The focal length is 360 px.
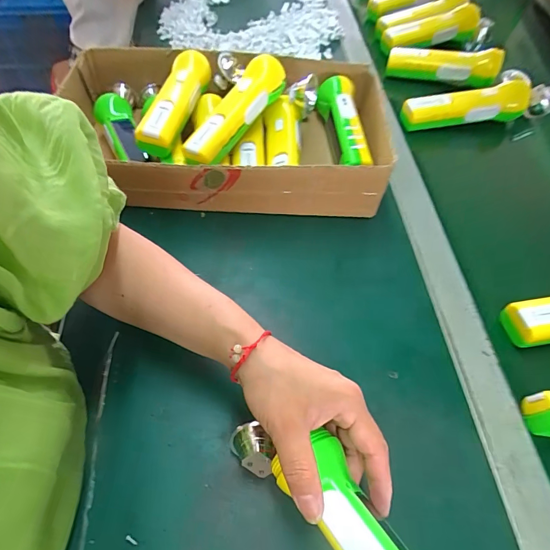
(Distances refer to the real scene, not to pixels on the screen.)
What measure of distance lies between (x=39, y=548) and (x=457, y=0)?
3.571ft

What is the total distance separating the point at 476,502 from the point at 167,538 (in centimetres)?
25.5

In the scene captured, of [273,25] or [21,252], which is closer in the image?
[21,252]

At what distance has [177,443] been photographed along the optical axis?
30.4cm

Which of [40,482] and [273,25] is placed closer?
[40,482]

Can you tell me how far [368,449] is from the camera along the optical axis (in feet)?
0.776

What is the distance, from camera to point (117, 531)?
25.7 centimetres

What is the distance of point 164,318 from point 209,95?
0.378 metres

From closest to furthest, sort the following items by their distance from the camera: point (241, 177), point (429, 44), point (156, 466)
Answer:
1. point (156, 466)
2. point (241, 177)
3. point (429, 44)

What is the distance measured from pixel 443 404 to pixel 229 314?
0.747ft

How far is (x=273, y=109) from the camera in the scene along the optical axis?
52.7cm

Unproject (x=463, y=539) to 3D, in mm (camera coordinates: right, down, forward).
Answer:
(149, 214, 293)

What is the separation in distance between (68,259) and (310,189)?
0.296m

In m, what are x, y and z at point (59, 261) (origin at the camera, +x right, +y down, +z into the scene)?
(-0.129, -0.007, 0.203)

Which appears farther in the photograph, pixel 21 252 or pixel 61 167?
pixel 61 167

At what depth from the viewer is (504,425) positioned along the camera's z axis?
13.53 inches

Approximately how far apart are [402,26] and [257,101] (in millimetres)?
507

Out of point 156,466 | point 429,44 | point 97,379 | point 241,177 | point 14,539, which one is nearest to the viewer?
point 14,539

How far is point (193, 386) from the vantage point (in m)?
0.336

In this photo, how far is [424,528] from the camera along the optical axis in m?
0.297

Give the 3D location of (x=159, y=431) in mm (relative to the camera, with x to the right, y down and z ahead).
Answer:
(-107, 144, 308)

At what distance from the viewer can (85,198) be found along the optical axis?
0.216 meters

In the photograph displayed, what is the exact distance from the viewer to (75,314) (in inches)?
13.78
